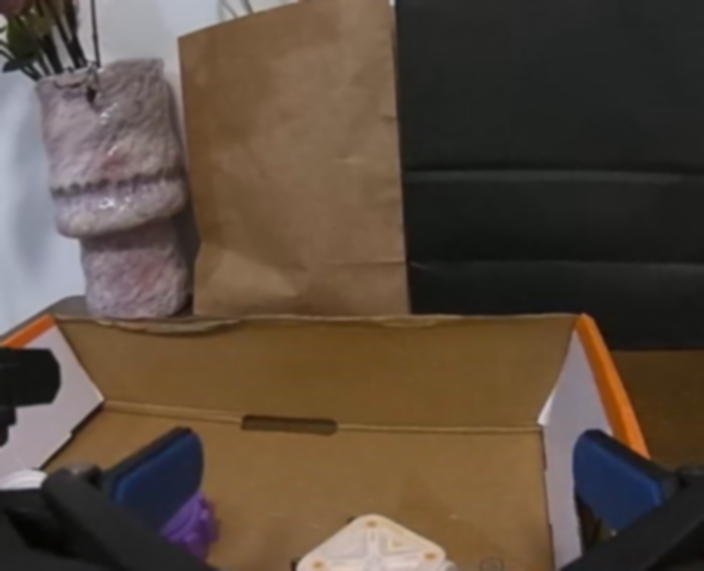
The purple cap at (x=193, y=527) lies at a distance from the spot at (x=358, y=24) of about 36.5 centimetres.
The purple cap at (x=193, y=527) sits 22.5 centimetres from the camera.
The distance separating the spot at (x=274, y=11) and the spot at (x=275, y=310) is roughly 25.0 centimetres.
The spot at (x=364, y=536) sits 18.9 centimetres from the camera.
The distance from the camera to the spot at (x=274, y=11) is 42.5 centimetres.
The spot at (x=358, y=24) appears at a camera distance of 40.9 centimetres.
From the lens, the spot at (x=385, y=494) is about 26.1 centimetres away.
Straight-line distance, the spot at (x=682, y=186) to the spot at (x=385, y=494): 27.0 centimetres.
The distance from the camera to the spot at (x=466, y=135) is 36.2 centimetres.
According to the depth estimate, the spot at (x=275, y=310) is 47.4 centimetres from the camera.
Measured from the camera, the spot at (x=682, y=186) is 32.6 centimetres away.
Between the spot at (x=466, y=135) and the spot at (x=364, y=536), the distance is 26.6 centimetres.
